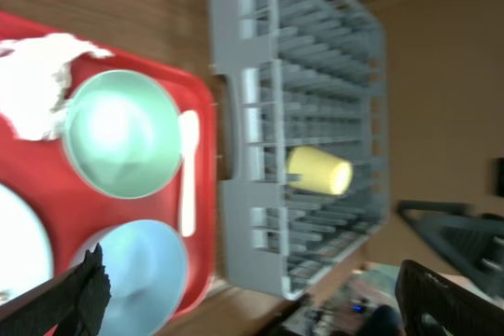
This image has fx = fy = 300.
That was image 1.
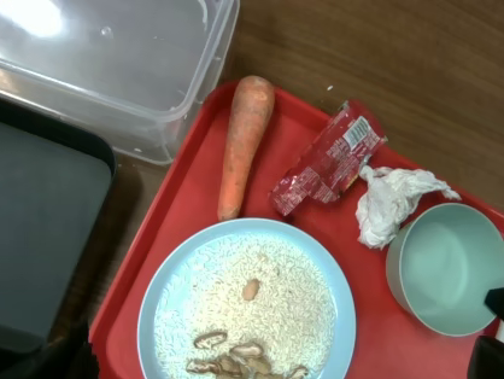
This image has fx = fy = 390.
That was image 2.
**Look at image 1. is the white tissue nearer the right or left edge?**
Left.

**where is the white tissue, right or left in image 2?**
Right.

